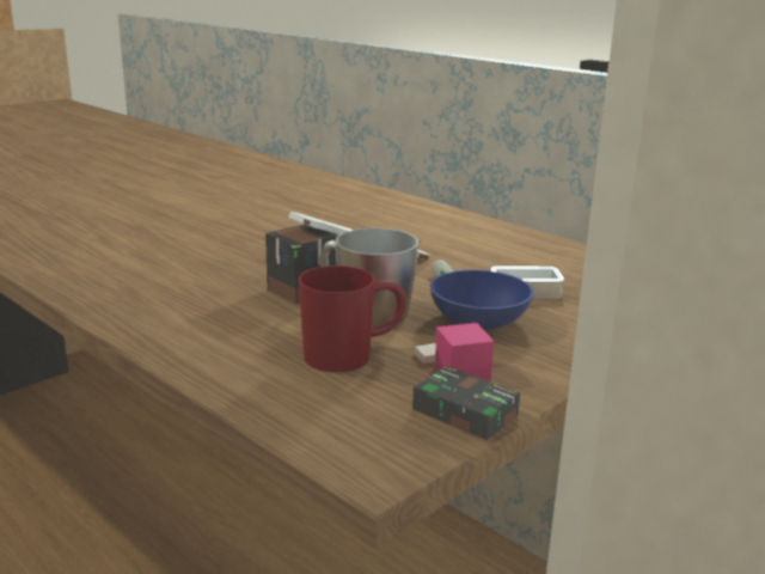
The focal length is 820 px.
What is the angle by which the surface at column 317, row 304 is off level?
88°

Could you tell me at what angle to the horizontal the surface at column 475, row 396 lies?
0°

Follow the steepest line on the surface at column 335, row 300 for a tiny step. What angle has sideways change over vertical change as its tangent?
1°

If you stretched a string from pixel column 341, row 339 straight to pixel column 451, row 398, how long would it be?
13 cm

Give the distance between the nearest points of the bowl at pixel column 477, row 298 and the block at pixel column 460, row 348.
4 cm

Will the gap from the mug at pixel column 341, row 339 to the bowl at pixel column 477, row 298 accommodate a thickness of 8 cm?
no

